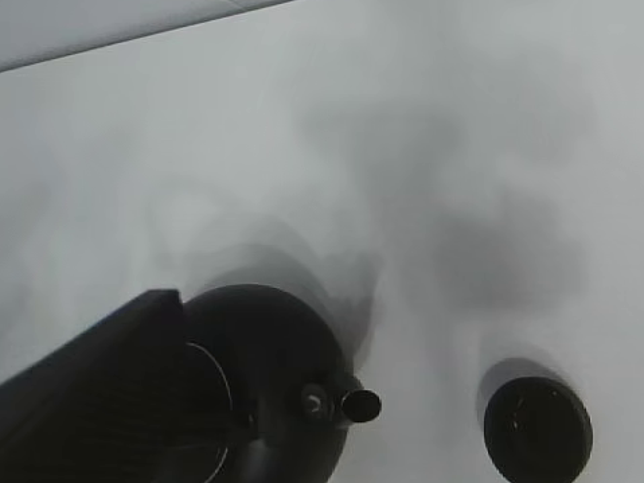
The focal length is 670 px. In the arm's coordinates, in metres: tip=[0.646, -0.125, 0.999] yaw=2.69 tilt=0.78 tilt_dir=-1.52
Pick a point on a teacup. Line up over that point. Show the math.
Teacup: pixel (537, 433)
Going straight down, the gripper lands at: (620, 345)
Gap right in the image ~ -0.041 m
Gap up in the image ~ -0.041 m
Image right, in the arm's axes = (cos(yaw), sin(yaw)) = (cos(2.69), sin(2.69)) = (-0.900, 0.436)
Image up, in the arm's axes = (-sin(yaw), cos(yaw)) = (-0.436, -0.900)
Move = gap right * image right + gap up * image up = -0.041 * (-0.900, 0.436) + (-0.041) * (-0.436, -0.900) = (0.055, 0.019) m
Target = tip + move = (0.646, -0.125) + (0.055, 0.019) = (0.701, -0.106) m
Length of the move = sqrt(0.055**2 + 0.019**2) = 0.058 m
Lined up before moving (within 0.02 m)? 0.058 >= 0.02, so no
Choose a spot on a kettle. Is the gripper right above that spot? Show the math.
Kettle: pixel (265, 390)
Going straight down, the gripper lands at: (620, 345)
Gap right in the image ~ -0.156 m
Gap up in the image ~ -0.021 m
Image right, in the arm's axes = (cos(yaw), sin(yaw)) = (cos(2.69), sin(2.69)) = (-0.900, 0.436)
Image up, in the arm's axes = (-sin(yaw), cos(yaw)) = (-0.436, -0.900)
Move = gap right * image right + gap up * image up = -0.156 * (-0.900, 0.436) + (-0.021) * (-0.436, -0.900) = (0.150, -0.049) m
Target = tip + move = (0.646, -0.125) + (0.150, -0.049) = (0.796, -0.174) m
Length of the move = sqrt(0.150**2 + (-0.049)**2) = 0.158 m
Lined up (within 0.02 m)? 0.158 >= 0.02, so no
